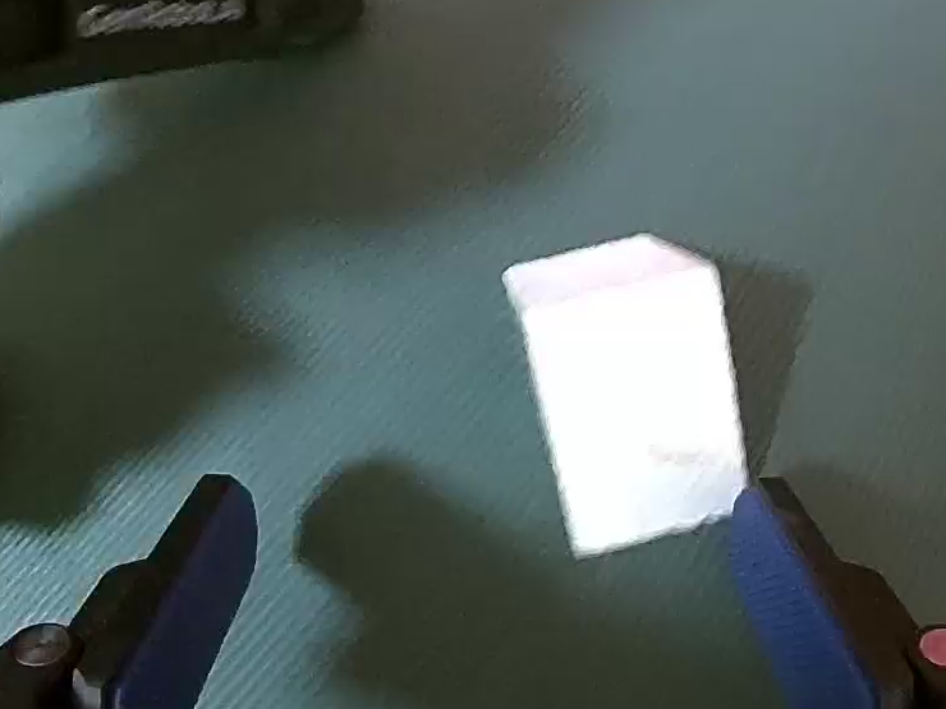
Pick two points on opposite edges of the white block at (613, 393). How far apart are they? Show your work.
Actual size ≈ 2.9 cm
Edges: (541, 412), (732, 364)
Size in pixels = √((732 − 541)² + (412 − 364)²) = 197 px
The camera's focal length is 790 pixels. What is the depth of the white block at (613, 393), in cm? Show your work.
Depth = focal length × actual size ÷ size in pixels = 790 × 2.9 ÷ 197 = 11.6 cm
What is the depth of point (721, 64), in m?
0.182
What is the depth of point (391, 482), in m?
0.130
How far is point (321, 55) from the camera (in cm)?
20.2
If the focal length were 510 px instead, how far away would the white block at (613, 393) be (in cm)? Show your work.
Depth = focal length × actual size ÷ size in pixels = 510 × 2.9 ÷ 197 = 7.5 cm
